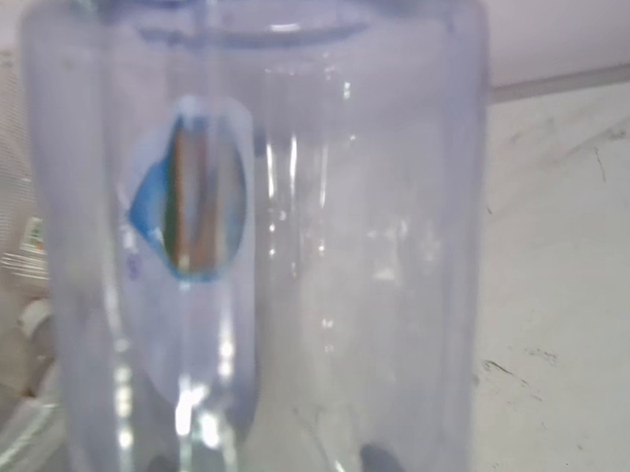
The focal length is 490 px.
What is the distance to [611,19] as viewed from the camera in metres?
0.514

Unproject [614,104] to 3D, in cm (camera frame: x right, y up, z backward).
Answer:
(30.2, 12.7, -52.5)

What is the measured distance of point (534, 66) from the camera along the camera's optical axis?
1.840 feet

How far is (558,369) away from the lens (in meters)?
0.425

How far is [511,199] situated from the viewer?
19.64 inches

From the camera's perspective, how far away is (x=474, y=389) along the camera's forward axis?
1.399 ft

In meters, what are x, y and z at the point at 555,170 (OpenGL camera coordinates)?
(0.232, 0.062, -0.505)

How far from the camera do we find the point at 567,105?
536 millimetres

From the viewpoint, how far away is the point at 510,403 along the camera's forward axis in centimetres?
41.9

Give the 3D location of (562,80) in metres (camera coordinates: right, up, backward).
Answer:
(0.270, 0.163, -0.561)

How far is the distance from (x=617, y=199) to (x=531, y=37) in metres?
0.177

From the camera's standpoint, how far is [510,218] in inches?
19.28

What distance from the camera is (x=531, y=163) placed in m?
0.513

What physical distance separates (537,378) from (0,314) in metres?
0.445
